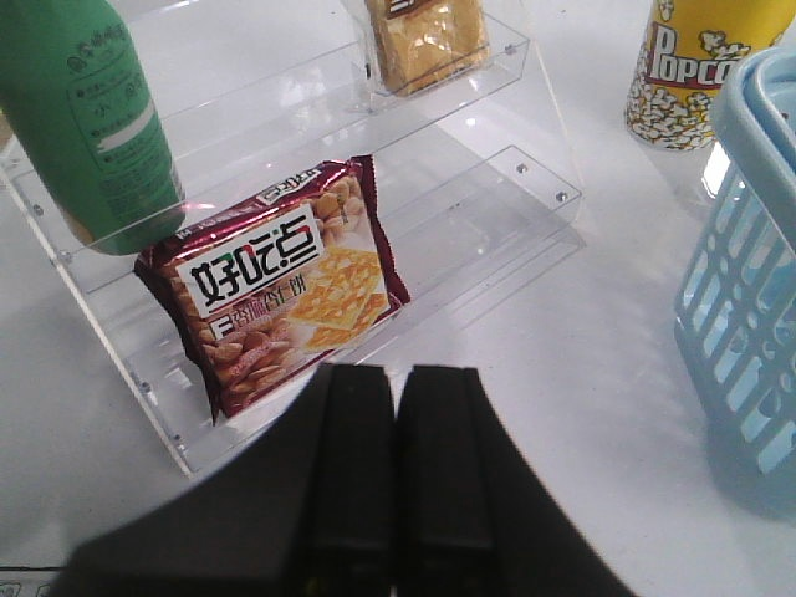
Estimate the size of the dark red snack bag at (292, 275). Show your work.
Physical size ~ 13.6 cm
Endpoints: (180, 337), (380, 228)
Apparent size = sqrt((380 - 180)**2 + (337 - 228)**2) = 228 px
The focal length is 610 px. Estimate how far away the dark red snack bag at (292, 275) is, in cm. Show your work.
Depth = focal length * physical size / apparent size = 610 * 13.6 / 228 = 36.4 cm
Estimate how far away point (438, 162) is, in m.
0.557
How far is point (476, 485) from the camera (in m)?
0.081
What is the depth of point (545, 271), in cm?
47.4
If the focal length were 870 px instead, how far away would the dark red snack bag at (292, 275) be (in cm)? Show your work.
Depth = focal length * physical size / apparent size = 870 * 13.6 / 228 = 51.9 cm
